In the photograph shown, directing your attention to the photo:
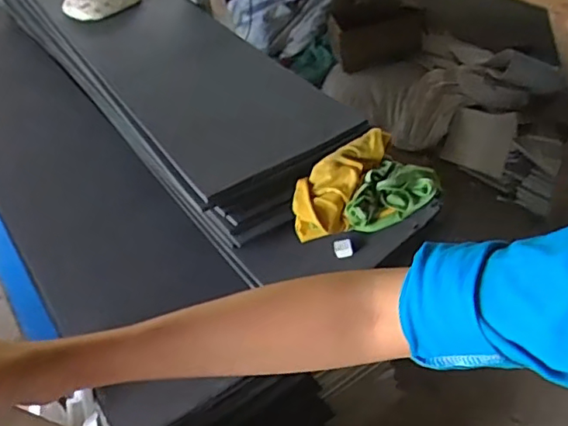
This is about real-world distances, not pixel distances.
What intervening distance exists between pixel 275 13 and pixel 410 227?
2.104 meters

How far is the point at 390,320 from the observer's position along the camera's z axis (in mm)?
349

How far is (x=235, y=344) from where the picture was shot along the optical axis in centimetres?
36.6

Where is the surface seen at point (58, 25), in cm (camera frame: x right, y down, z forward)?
(-53.9, -44.8, 140.0)

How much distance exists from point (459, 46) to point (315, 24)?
2.248ft

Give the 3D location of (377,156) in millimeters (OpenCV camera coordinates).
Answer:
(151, -91, 906)

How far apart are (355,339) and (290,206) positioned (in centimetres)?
53.7

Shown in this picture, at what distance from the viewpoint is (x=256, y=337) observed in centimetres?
36.2

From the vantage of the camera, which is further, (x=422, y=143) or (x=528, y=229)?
(x=422, y=143)

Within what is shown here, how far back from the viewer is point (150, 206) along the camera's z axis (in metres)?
1.152

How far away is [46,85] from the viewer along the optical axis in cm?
139.4

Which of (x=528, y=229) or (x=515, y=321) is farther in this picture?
(x=528, y=229)

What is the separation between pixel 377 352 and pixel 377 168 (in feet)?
1.792

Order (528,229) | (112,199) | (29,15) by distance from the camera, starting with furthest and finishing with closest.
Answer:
(528,229), (29,15), (112,199)

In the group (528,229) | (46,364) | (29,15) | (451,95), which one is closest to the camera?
(46,364)

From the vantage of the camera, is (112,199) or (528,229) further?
(528,229)

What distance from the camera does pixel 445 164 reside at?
216.4 centimetres

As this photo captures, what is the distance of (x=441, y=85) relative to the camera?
222.7 centimetres

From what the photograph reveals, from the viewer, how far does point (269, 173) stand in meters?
0.883

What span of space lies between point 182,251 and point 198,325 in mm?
853

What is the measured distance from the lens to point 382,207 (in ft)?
2.836

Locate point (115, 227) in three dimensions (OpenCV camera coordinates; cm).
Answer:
(-33.8, 3.1, 114.1)

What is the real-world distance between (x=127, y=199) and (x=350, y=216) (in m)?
0.507
